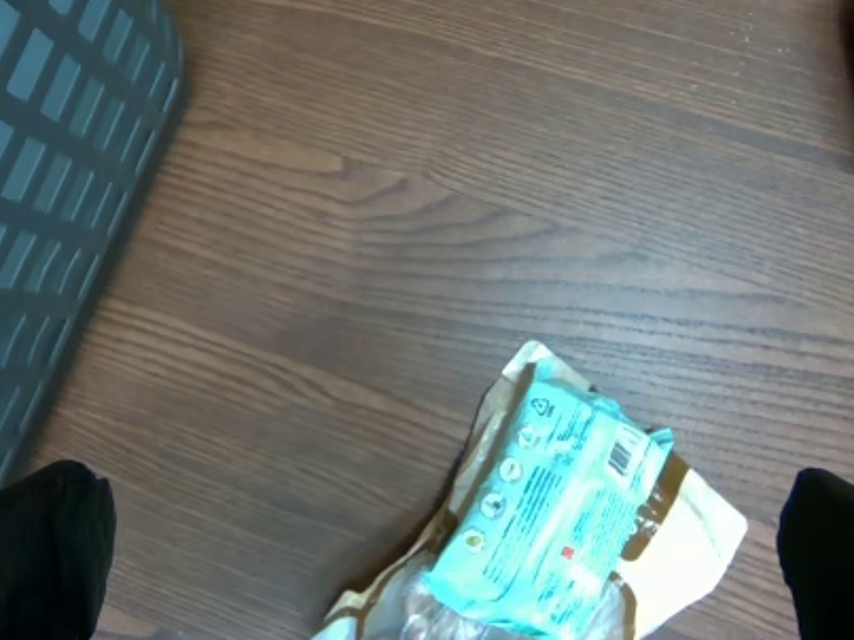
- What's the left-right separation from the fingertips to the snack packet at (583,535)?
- Probably 7.3cm right.
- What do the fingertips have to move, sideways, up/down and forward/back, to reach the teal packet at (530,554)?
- It's 4.8cm right, 20.0cm down and 16.4cm forward.
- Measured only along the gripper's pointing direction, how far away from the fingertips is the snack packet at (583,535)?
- Still 16.9cm.
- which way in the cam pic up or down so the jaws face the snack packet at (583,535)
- Direction: down.
